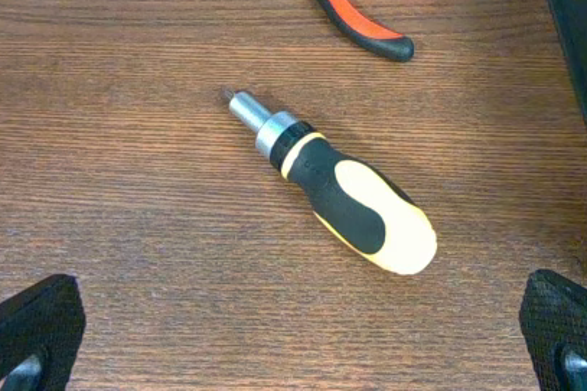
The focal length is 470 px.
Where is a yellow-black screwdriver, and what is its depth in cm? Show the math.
Pixel: (341, 189)
Opposite edges: (310, 204), (351, 157)
Size in the image = √((351 − 310)² + (204 − 157)²) = 62 px
Actual size ≈ 2.4 cm
Distance = focal length × actual size ÷ size in the image = 470 × 2.4 ÷ 62 = 18.2 cm
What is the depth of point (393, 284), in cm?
18.8
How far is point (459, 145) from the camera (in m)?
0.219
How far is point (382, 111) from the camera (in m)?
0.230
